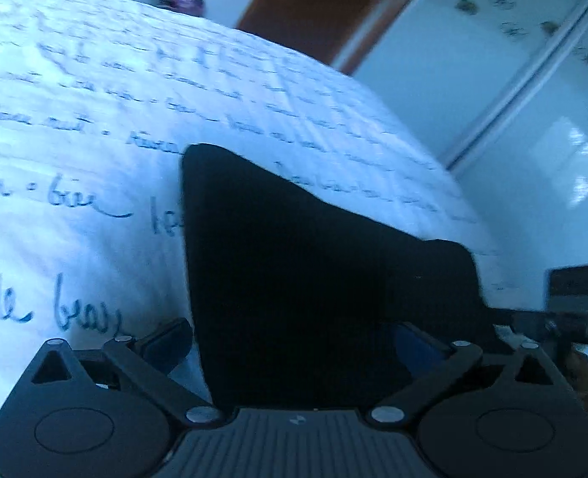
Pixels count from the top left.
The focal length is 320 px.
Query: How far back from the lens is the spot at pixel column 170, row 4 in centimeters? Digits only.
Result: 139.5
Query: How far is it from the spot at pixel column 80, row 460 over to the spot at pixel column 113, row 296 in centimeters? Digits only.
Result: 8.1
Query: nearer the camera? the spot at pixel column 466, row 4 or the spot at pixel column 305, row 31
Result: spot at pixel column 466, row 4
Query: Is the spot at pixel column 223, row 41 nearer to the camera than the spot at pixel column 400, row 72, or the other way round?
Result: spot at pixel column 223, row 41
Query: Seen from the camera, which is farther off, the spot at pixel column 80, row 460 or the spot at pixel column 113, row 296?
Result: spot at pixel column 113, row 296
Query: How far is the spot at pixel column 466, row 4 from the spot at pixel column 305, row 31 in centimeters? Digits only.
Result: 152.2
